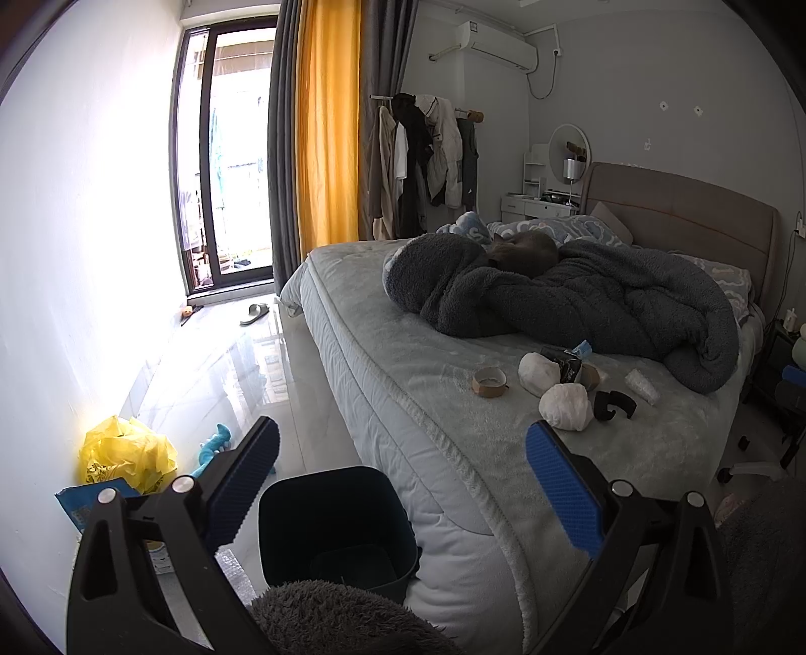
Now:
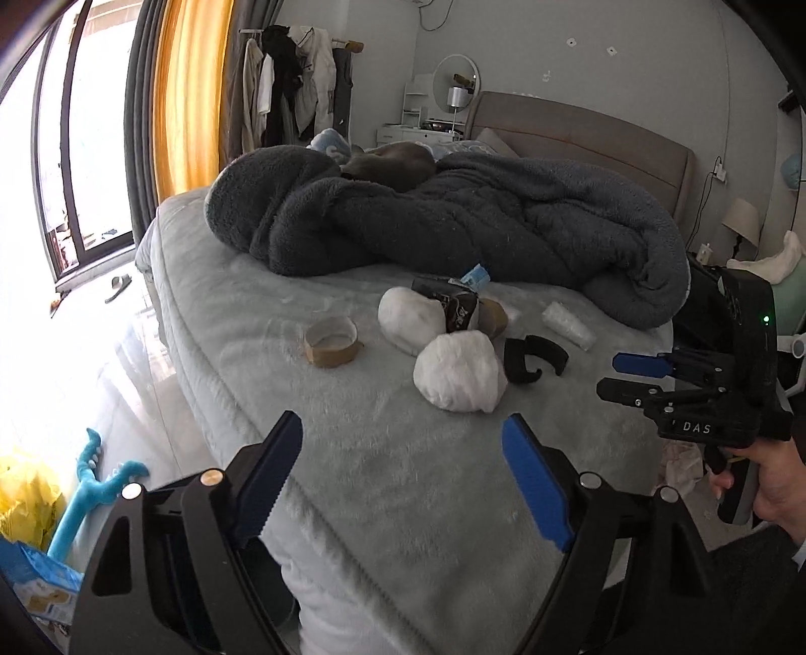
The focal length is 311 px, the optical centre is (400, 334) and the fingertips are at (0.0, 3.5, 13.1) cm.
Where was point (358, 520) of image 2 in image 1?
[500, 478]
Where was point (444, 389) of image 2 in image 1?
[556, 413]
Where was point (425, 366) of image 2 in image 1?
[546, 400]
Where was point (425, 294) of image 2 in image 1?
[549, 358]
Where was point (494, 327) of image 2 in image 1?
[590, 383]
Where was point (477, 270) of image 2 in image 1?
[583, 344]
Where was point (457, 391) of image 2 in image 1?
[563, 415]
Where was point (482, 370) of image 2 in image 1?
[578, 405]
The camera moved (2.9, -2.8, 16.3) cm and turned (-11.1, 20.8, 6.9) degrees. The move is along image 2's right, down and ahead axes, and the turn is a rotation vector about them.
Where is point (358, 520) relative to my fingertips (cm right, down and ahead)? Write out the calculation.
In image 1: (500, 478)
Lens distortion: large, but it has little effect on this depth
Corrected for the turn = (500, 478) rotated by (11.1, -20.8, -6.9) degrees = (393, 399)
Parallax in y = 399 − 520 = -121 px
Pixels from centre = 399 − 334 = 65 px
Depth = (focal length × move down − pixels from centre × move ahead) ÷ parallax = (311 × (-2.8) − 65 × 16.3) ÷ (-121) = (-870.8 − 1059.5) ÷ (-121) = -1930.3 ÷ (-121) = 16.0 cm
Right of the camera ≈ -2.5 cm
Down from the camera ≈ 11.1 cm
Offset = (right, down, depth) − fingertips = (-2.5, 11.1, 16.0) − (0.0, 3.5, 13.1) = (-2.5, 7.6, 2.9) cm
If I closed now, would that point be between the fingertips? no
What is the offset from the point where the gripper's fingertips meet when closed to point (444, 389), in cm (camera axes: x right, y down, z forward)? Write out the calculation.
In image 1: (556, 413)
Lens distortion: too large to triangulate
Depth ≈ 20.9 cm
Right of the camera = (x − centre x) × depth ÷ focal length = (444 − 400) × 20.9 ÷ 311 = 3.0 cm
Down from the camera = (y − centre y) × depth ÷ focal length = (389 − 334) × 20.9 ÷ 311 = 3.7 cm
Offset = (right, down, depth) − fingertips = (3.0, 3.7, 20.9) − (0.0, 3.5, 13.1) = (3.0, 0.2, 7.8) cm
If I closed now, would that point be between the fingertips? no
